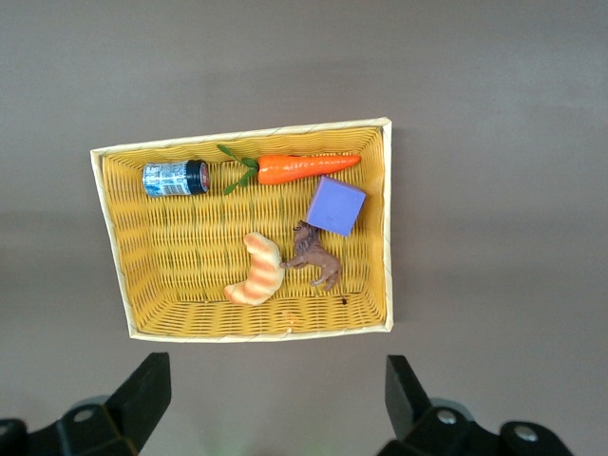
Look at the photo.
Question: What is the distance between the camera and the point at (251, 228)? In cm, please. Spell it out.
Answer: Fifty-five centimetres

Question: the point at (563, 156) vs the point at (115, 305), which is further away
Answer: The point at (115, 305)

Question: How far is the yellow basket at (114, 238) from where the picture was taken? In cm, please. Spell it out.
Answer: Fifty-one centimetres

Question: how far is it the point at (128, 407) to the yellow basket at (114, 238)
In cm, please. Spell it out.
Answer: Forty-five centimetres

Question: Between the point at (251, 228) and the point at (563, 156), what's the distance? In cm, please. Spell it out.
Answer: Forty-six centimetres

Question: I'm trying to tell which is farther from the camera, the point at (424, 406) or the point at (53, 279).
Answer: The point at (53, 279)

